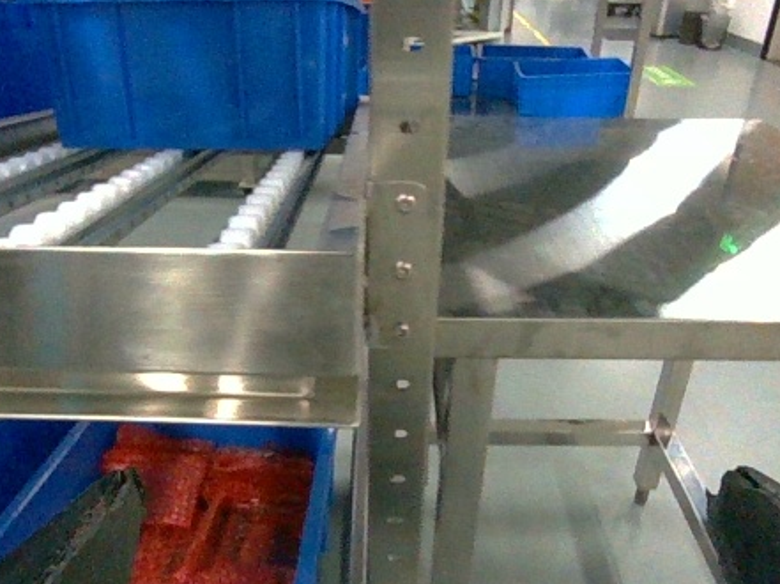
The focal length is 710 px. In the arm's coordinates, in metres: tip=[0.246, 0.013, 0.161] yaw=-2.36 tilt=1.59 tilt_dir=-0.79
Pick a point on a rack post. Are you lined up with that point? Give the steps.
Rack post: pixel (407, 245)
Where the gripper would land if it went straight down: below the picture
Offset right in the picture ≈ 0.020 m
Offset up in the picture ≈ 0.373 m
Picture right, in the arm's axes = (cos(yaw), sin(yaw)) = (cos(-2.36), sin(-2.36)) = (-0.710, -0.704)
Picture up, in the arm's axes = (-sin(yaw), cos(yaw)) = (0.704, -0.710)
Move = offset right · picture right + offset up · picture up = 0.020 · (-0.710, -0.704) + 0.373 · (0.704, -0.710) = (0.248, -0.279) m
New position = tip + move = (0.246, 0.013) + (0.248, -0.279) = (0.494, -0.266) m
Length of the move = √(0.248² + (-0.279)²) = 0.373 m
Lined up (within 0.02 m)? 0.373 ≥ 0.02, so no
